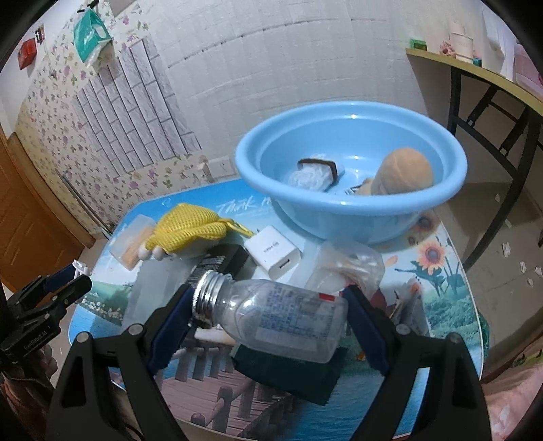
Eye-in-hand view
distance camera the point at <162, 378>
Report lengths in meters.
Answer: It's roughly 0.149 meters from the lens.
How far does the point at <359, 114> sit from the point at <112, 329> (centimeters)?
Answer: Around 47.9 centimeters.
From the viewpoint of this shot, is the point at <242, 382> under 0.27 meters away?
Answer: yes
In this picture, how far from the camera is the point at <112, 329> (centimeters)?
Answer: The depth is 20.1 centimeters.
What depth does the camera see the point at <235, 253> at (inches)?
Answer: Looks like 7.5 inches.
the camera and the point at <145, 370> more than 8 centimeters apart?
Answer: no
